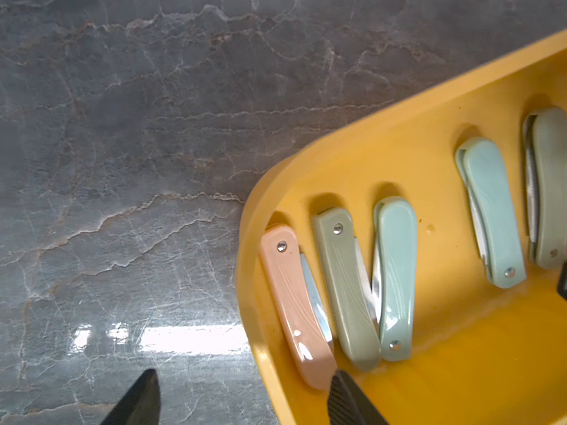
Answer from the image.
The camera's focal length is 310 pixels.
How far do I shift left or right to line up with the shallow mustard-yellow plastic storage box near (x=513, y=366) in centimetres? Right: 15.4 centimetres
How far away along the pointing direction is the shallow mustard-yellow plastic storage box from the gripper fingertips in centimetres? 5.4 centimetres
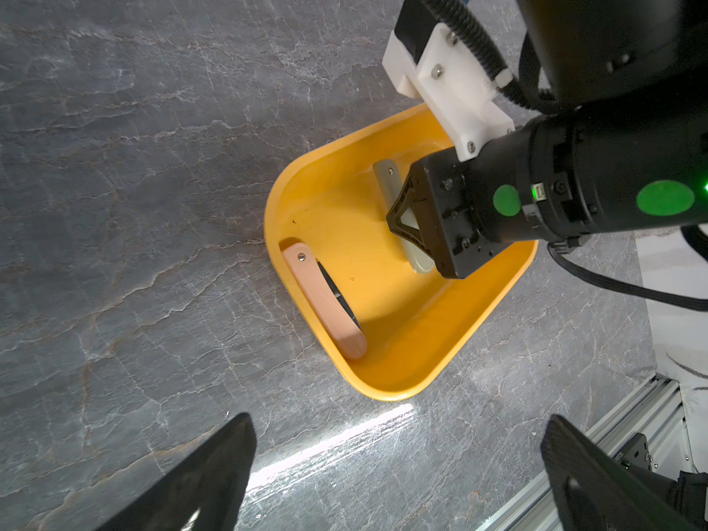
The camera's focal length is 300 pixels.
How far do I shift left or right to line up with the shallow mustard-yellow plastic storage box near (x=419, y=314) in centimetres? Right: 2.4 centimetres
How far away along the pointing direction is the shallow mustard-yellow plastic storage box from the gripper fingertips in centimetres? 16.9 centimetres
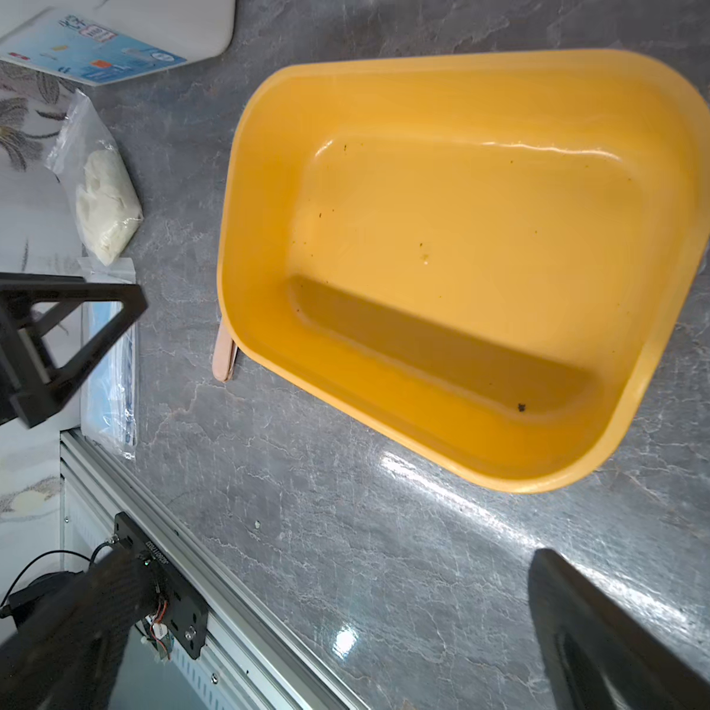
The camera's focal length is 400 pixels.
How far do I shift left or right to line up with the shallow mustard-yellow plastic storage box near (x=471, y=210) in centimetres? Right: 8.1 centimetres
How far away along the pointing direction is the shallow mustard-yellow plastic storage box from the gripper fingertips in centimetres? 17.7 centimetres
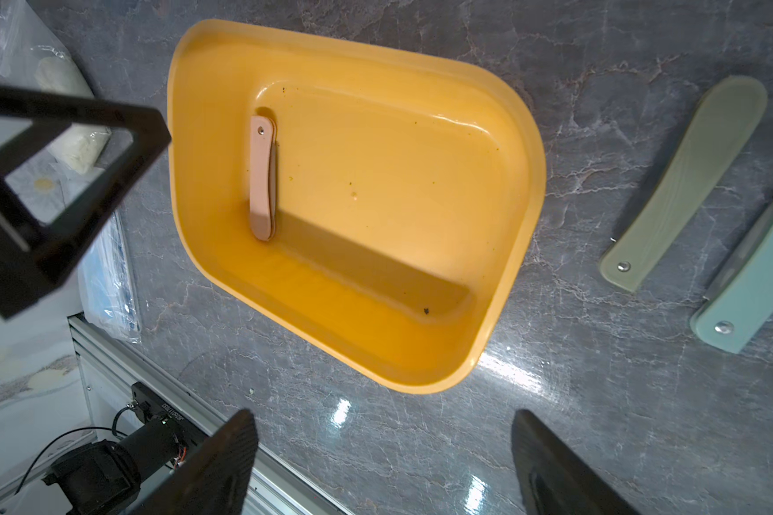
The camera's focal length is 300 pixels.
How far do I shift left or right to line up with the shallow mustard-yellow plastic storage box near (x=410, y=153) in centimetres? Right: 1.9 centimetres
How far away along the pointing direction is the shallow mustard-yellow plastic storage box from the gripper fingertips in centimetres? 15.0 centimetres
